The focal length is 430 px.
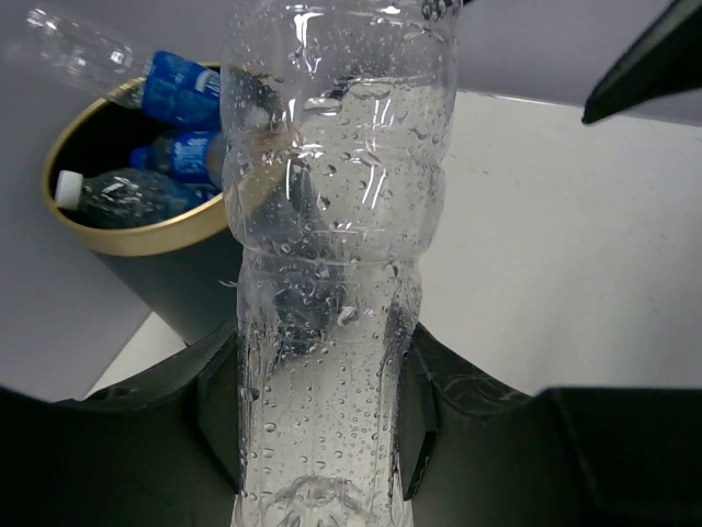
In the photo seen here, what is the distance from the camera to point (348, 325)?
3.65 inches

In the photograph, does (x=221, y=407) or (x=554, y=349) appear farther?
(x=554, y=349)

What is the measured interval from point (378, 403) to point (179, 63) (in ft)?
1.305

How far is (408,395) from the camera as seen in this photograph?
100mm

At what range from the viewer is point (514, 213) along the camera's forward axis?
1.971ft

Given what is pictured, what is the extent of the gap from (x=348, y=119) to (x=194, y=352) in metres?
0.063

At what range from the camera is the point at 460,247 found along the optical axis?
58.5cm

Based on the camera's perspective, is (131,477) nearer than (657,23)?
Yes

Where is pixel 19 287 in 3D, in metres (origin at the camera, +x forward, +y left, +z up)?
(0.444, 0.337, -0.020)

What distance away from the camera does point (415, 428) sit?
0.091 m

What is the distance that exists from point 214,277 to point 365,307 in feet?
0.990

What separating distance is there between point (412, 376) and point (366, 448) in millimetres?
20

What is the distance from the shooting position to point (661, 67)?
0.449ft

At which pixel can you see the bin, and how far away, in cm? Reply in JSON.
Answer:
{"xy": [143, 236], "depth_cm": 31.6}

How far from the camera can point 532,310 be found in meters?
0.516

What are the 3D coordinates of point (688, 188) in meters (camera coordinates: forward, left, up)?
(0.576, -0.468, 0.107)

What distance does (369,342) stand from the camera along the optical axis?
9.4cm
